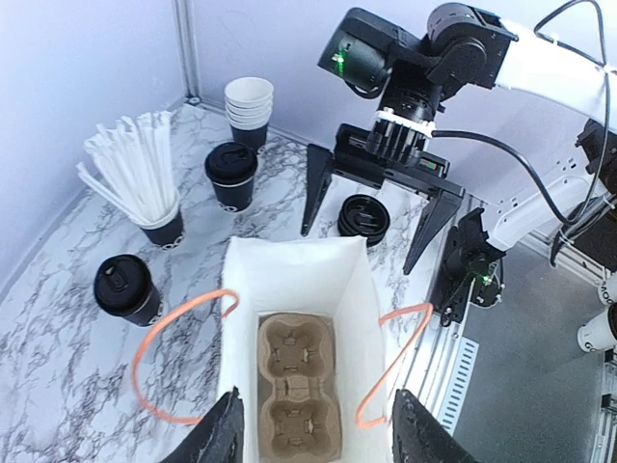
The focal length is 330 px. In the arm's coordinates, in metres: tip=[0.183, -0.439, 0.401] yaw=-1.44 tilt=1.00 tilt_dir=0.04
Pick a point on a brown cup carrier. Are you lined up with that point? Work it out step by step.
Brown cup carrier: pixel (299, 415)
Spot straight below the gripper: (285, 417)
Error right in the image ≈ 0.020 m
Error up in the image ≈ 0.003 m
Image right, in the arm's axes = (cos(yaw), sin(yaw)) = (cos(-1.44), sin(-1.44)) = (0.130, -0.991)
Image up, in the arm's axes = (-sin(yaw), cos(yaw)) = (0.991, 0.130)
Move = error right × image right + error up × image up = 0.020 × (0.130, -0.991) + 0.003 × (0.991, 0.130) = (0.006, -0.019) m
Target = tip + move = (0.183, -0.439) + (0.006, -0.019) = (0.189, -0.458) m
Distance to move = √(0.006² + (-0.019)²) = 0.01992 m
Lined up (within 0.02 m)? 0.01992 < 0.02, so yes
